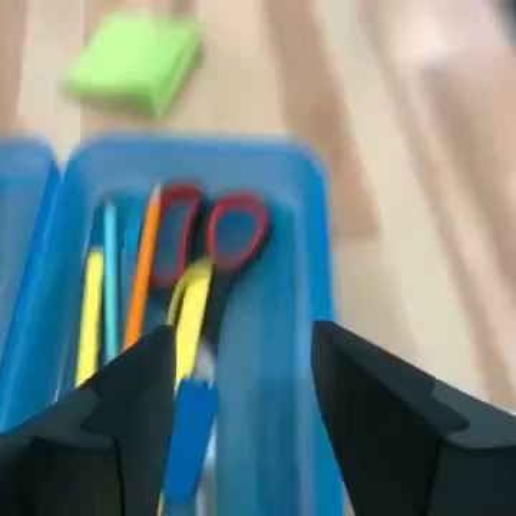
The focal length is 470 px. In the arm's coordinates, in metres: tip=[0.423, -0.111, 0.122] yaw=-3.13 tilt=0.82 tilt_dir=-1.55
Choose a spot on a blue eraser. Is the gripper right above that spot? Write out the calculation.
Blue eraser: pixel (197, 394)
Where the gripper would land: (224, 423)
Gap right in the picture ≈ -0.013 m
Gap up in the picture ≈ 0.011 m
Picture right, in the arm's axes = (cos(yaw), sin(yaw)) = (cos(-3.13), sin(-3.13)) = (-1.000, -0.012)
Picture up, in the arm's axes = (-sin(yaw), cos(yaw)) = (0.012, -1.000)
Move = gap right × picture right + gap up × picture up = -0.013 × (-1.000, -0.012) + 0.011 × (0.012, -1.000) = (0.013, -0.011) m
New position = tip + move = (0.423, -0.111) + (0.013, -0.011) = (0.436, -0.122) m
Distance to move = √(0.013² + (-0.011)²) = 0.017 m
Lined up (within 0.02 m)? 0.017 < 0.02, so yes
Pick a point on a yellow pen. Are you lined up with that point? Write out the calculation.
Yellow pen: pixel (88, 346)
Where the gripper would land: (224, 423)
Gap right in the picture ≈ -0.068 m
Gap up in the picture ≈ 0.036 m
Picture right, in the arm's axes = (cos(yaw), sin(yaw)) = (cos(-3.13), sin(-3.13)) = (-1.000, -0.012)
Picture up, in the arm's axes = (-sin(yaw), cos(yaw)) = (0.012, -1.000)
Move = gap right × picture right + gap up × picture up = -0.068 × (-1.000, -0.012) + 0.036 × (0.012, -1.000) = (0.068, -0.035) m
New position = tip + move = (0.423, -0.111) + (0.068, -0.035) = (0.491, -0.146) m
Distance to move = √(0.068² + (-0.035)²) = 0.076 m
Lined up (within 0.02 m)? 0.076 ≥ 0.02, so no
